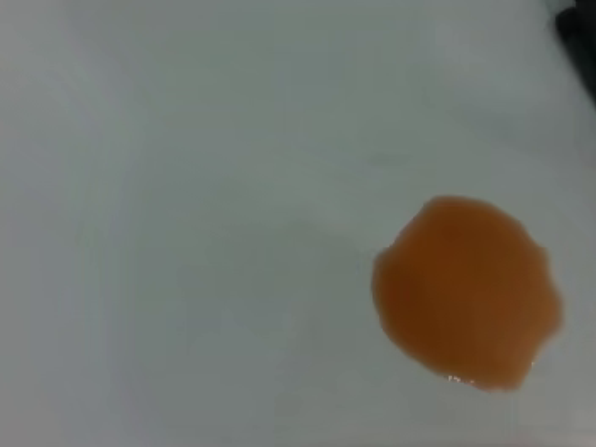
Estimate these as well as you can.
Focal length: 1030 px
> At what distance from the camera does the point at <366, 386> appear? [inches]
about 9.7 in
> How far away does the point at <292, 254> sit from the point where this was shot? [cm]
about 25.7 cm
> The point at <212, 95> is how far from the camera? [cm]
about 27.4 cm
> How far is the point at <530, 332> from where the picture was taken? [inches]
about 10.3 in
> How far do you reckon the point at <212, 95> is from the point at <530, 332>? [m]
about 0.103 m
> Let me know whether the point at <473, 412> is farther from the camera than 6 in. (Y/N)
Y
